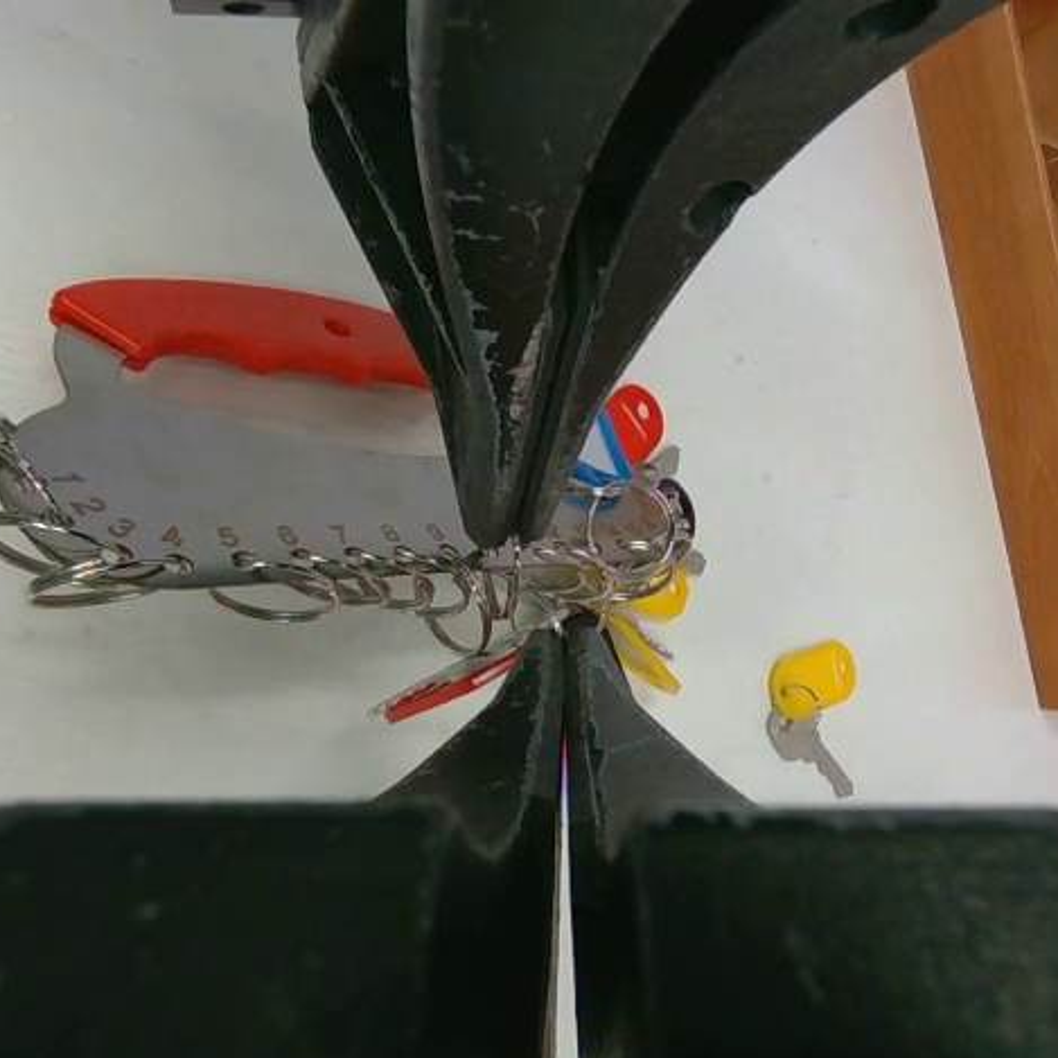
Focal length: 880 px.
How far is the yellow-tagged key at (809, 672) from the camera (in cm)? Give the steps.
Actual size ≈ 2.0 cm
Opposite edges: (803, 652), (821, 708)
Size in pixels = √((821 - 803)² + (708 - 652)²) = 59 px
Distance from the camera = focal length · actual size / size in pixels = 880 · 2.0 / 59 = 29.8 cm
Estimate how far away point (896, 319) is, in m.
0.380
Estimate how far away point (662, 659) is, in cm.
26.8
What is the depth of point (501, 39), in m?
0.069
